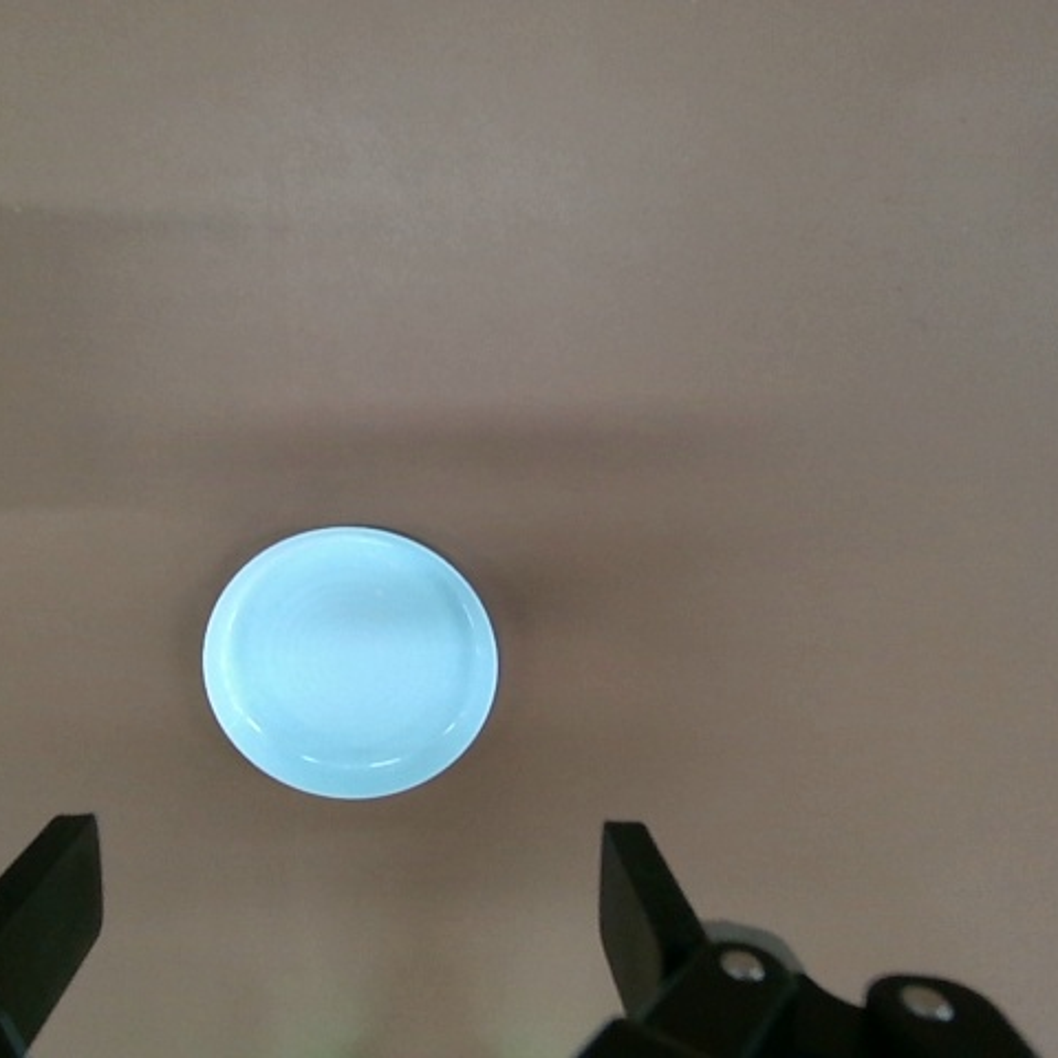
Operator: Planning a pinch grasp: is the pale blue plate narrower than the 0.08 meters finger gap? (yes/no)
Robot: no
